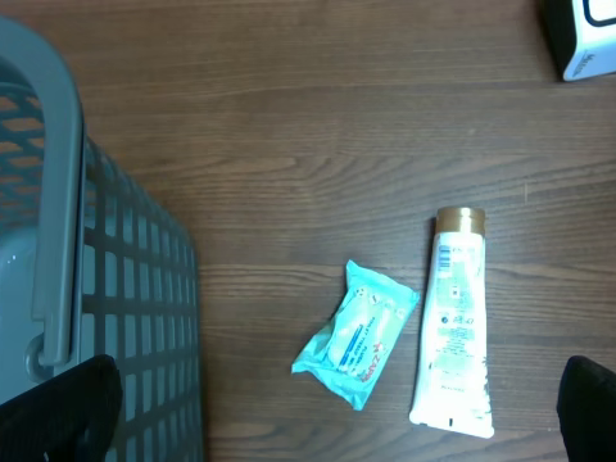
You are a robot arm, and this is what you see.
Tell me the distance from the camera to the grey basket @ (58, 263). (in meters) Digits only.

0.17

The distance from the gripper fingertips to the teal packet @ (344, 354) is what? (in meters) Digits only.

0.31

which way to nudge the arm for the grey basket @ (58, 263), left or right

left

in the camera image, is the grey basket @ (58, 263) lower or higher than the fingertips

higher

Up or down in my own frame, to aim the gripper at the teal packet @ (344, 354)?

down

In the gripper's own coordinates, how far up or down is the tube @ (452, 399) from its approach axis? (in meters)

0.24 down

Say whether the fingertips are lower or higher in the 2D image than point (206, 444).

higher

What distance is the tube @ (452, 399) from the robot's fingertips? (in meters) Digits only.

0.33

